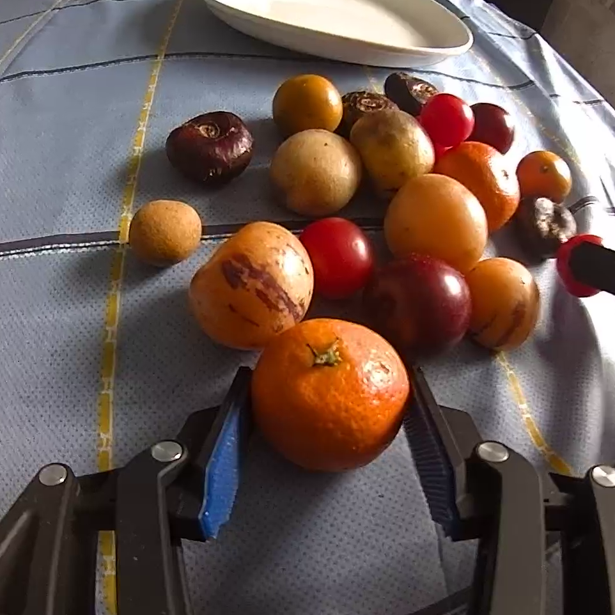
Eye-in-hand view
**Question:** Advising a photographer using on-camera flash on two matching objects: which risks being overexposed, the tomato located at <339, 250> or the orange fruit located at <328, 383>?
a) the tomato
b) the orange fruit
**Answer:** b

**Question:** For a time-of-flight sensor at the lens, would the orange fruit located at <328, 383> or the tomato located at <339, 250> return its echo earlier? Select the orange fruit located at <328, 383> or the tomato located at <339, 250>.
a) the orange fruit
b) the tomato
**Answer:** a

